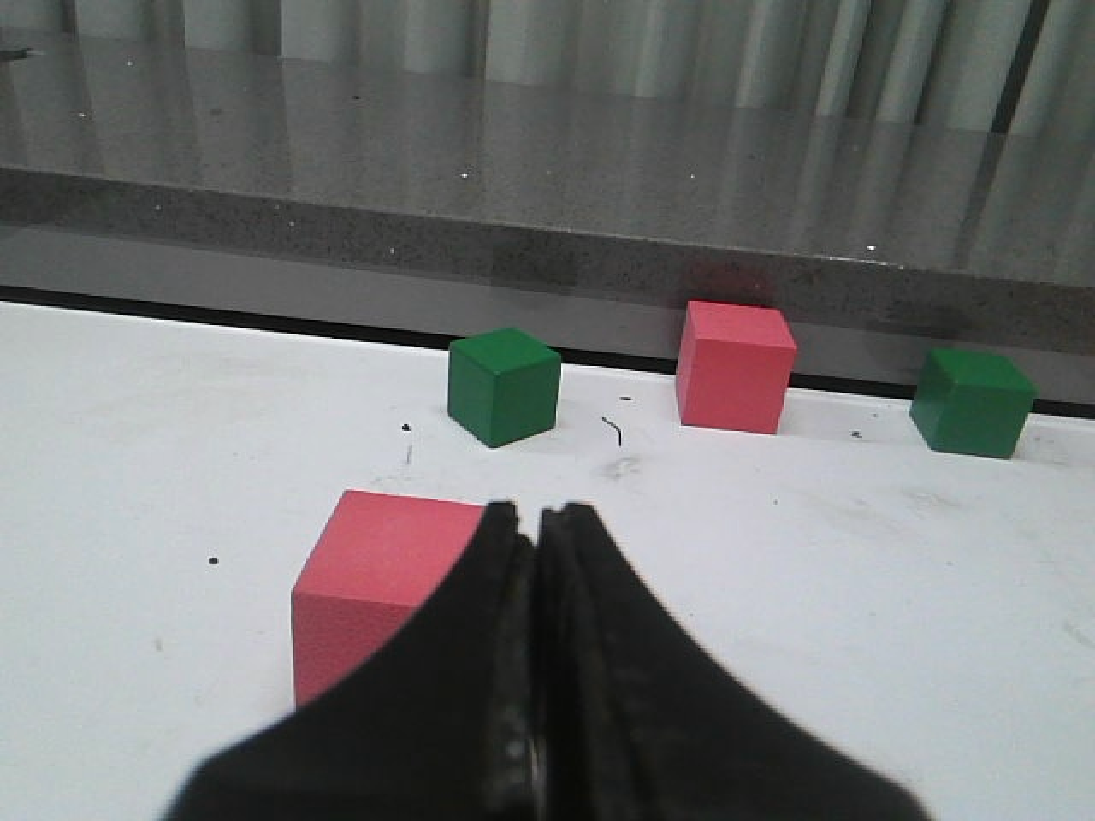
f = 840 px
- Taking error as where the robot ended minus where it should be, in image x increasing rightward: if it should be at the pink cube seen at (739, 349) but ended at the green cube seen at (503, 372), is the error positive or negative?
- negative
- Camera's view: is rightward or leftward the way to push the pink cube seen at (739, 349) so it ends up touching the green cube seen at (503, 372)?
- leftward
